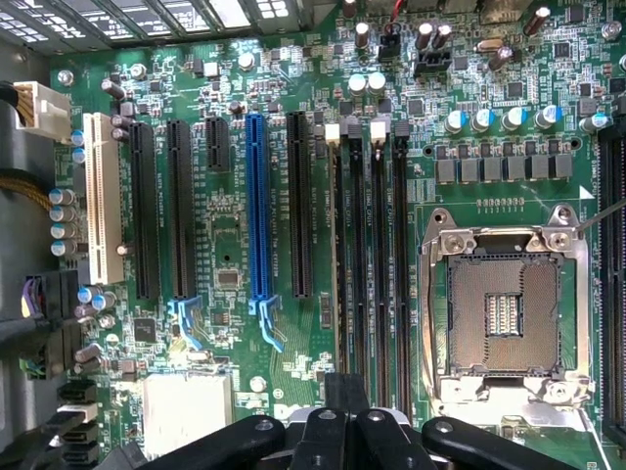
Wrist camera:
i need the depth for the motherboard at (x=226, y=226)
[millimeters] roughly 200 mm
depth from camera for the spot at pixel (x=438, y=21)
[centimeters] roughly 18.3 cm
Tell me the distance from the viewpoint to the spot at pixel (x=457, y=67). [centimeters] roughly 18.3 cm
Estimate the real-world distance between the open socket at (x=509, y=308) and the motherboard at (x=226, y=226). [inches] roughly 5.7 in
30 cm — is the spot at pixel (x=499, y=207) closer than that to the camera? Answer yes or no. yes
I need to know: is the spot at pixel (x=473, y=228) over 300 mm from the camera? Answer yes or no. no
